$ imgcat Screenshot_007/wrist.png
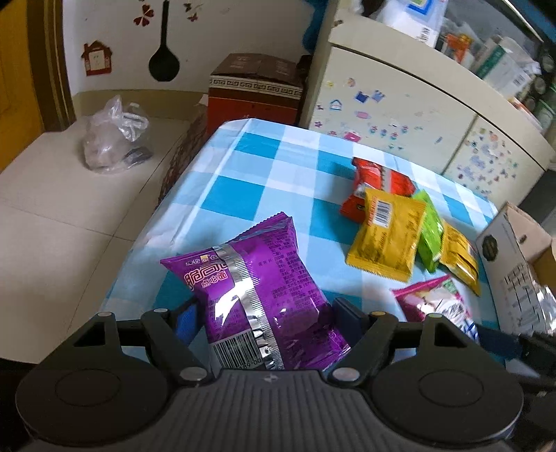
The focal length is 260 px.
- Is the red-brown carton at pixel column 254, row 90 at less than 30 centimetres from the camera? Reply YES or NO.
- NO
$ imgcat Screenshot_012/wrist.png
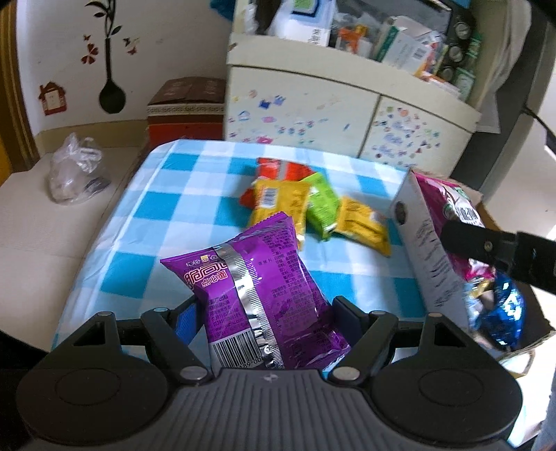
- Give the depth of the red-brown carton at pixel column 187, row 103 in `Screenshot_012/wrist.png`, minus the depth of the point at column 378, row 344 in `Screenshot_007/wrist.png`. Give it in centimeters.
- 47.9 centimetres
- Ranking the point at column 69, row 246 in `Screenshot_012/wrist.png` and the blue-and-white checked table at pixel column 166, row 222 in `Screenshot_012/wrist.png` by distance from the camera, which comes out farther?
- the point at column 69, row 246 in `Screenshot_012/wrist.png`
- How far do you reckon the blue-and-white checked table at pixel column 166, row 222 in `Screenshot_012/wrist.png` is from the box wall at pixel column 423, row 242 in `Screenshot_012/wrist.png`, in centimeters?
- 32.0 centimetres
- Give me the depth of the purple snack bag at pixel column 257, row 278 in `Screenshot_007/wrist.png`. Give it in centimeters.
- 13.1 centimetres
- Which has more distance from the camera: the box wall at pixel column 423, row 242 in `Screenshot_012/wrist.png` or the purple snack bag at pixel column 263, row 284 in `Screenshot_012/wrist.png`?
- the box wall
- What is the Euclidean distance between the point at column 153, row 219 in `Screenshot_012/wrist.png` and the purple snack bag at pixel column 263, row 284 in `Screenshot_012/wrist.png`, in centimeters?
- 22.9 centimetres
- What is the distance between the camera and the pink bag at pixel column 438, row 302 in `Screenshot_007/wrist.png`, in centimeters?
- 15.3 centimetres
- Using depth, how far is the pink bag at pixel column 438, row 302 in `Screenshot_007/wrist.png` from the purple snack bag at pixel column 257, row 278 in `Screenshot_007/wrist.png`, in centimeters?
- 13.1 centimetres
